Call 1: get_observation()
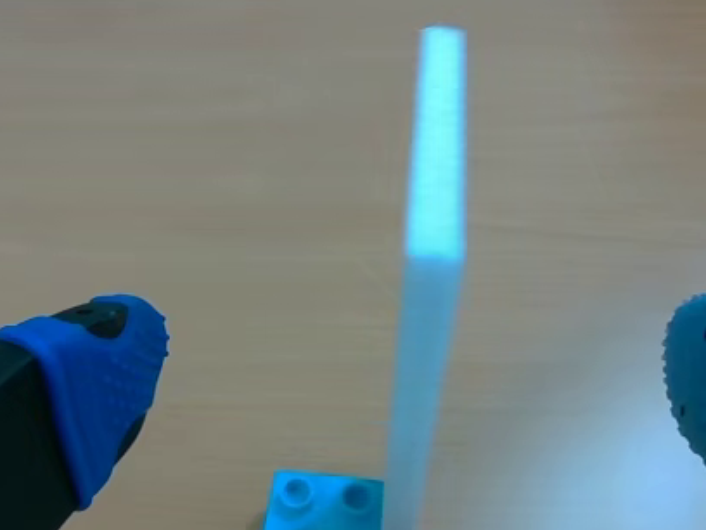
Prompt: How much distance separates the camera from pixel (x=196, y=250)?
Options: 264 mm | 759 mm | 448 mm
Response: 264 mm

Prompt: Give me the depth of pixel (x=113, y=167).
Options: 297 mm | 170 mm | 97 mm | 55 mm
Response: 297 mm

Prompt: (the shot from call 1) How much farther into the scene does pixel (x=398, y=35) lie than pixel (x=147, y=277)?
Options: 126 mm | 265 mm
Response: 126 mm

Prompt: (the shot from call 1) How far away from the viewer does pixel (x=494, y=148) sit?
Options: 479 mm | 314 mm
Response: 314 mm

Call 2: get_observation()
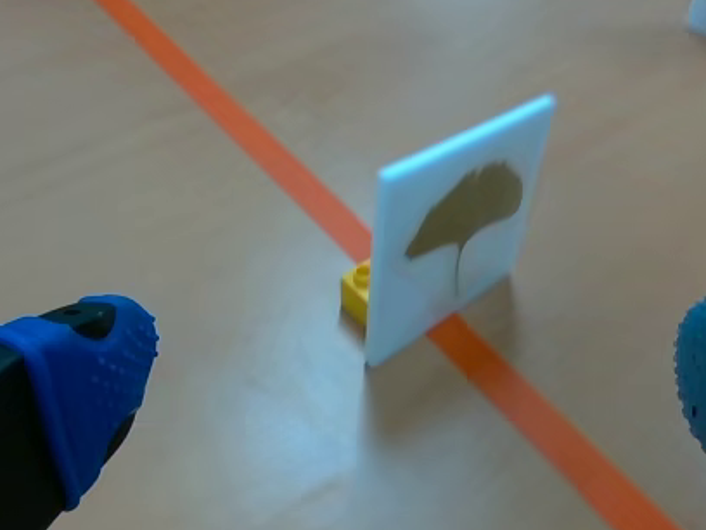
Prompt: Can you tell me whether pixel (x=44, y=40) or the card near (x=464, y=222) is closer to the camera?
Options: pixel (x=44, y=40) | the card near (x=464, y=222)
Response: the card near (x=464, y=222)

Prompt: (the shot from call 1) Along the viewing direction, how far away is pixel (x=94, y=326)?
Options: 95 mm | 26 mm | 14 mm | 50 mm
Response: 95 mm

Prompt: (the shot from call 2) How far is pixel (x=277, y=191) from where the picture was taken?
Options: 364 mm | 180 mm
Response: 364 mm

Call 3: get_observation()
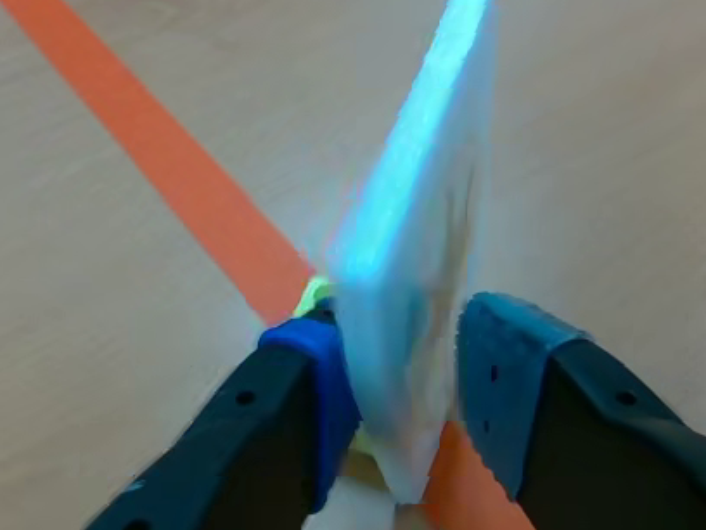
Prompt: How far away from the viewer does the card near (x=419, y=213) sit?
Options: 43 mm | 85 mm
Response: 85 mm

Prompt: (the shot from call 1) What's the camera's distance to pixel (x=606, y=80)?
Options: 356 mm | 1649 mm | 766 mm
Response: 356 mm

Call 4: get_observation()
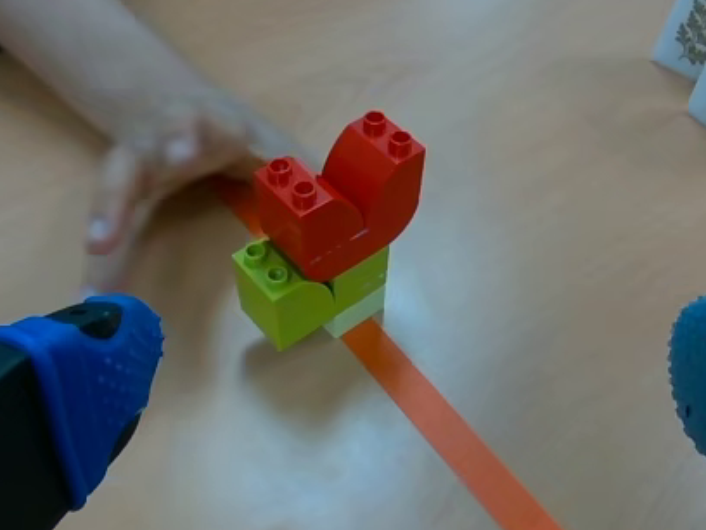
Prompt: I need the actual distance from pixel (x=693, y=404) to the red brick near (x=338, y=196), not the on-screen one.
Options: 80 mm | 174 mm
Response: 174 mm

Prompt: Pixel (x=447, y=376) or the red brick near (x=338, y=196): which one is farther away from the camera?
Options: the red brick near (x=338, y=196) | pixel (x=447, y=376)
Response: pixel (x=447, y=376)

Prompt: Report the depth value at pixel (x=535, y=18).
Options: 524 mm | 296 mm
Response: 524 mm

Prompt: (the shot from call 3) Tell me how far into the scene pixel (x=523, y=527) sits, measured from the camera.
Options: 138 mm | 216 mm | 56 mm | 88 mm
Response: 138 mm

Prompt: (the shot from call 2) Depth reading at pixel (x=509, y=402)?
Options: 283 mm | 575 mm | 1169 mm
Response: 283 mm

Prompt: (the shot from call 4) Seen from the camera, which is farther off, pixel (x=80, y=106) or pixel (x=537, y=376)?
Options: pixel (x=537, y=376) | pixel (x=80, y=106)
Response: pixel (x=80, y=106)

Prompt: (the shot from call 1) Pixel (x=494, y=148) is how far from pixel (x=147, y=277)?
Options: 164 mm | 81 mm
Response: 164 mm

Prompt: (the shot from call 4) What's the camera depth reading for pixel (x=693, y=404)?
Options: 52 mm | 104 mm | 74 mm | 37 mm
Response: 104 mm

